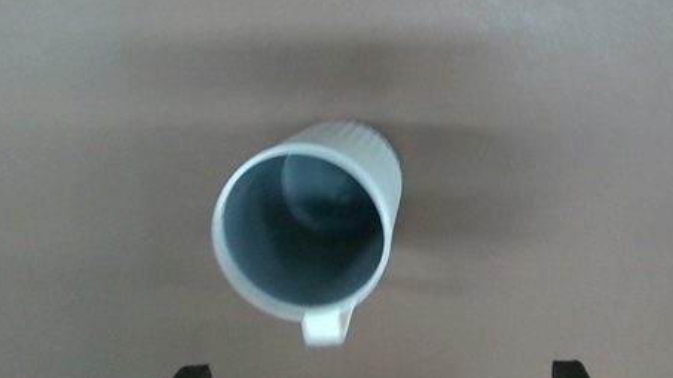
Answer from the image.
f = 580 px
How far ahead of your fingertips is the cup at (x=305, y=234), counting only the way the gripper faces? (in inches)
~7.8 inches.

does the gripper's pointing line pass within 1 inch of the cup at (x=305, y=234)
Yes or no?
No.

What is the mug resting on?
A plain brownish-grey surface

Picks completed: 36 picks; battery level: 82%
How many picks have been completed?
36 picks have been completed.

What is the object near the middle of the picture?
It is a white mug with a handle.

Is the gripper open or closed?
Open

